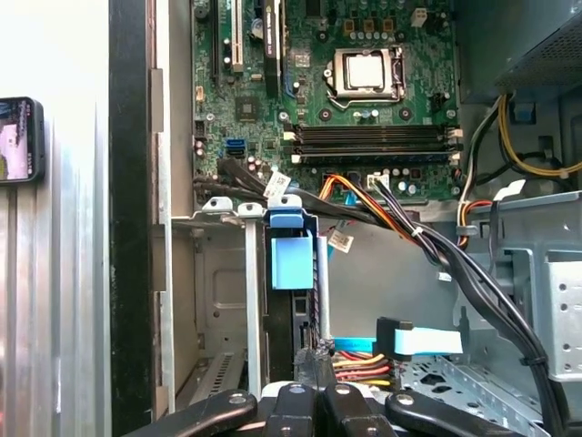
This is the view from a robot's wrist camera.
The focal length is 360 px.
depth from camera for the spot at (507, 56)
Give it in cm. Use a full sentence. The estimated depth of the spot at (507, 56) from the camera is 27.4 centimetres.
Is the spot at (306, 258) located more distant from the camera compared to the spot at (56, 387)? no
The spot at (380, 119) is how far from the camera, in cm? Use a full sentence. The z-distance from the camera to the spot at (380, 119) is 33.1 centimetres.
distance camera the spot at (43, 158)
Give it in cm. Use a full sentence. From the viewpoint of this photo, the spot at (43, 158) is 32.8 centimetres away.
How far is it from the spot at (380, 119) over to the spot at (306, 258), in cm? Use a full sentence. From the spot at (380, 119) to the spot at (306, 258) it is 20.0 centimetres.
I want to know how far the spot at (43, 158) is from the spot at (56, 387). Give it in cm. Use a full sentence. The spot at (56, 387) lies at a distance from the spot at (43, 158) of about 21.1 centimetres.
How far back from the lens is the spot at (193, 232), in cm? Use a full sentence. From where the picture was taken, the spot at (193, 232) is about 32.8 centimetres away.
